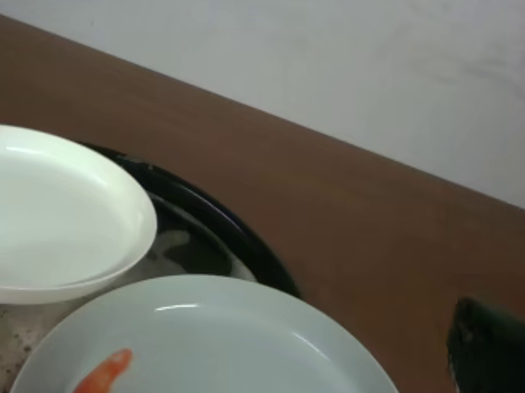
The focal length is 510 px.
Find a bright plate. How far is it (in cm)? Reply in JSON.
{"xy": [240, 351], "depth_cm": 30.7}
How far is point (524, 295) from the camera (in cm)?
44.0
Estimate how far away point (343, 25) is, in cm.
57.3
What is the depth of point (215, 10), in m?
0.61
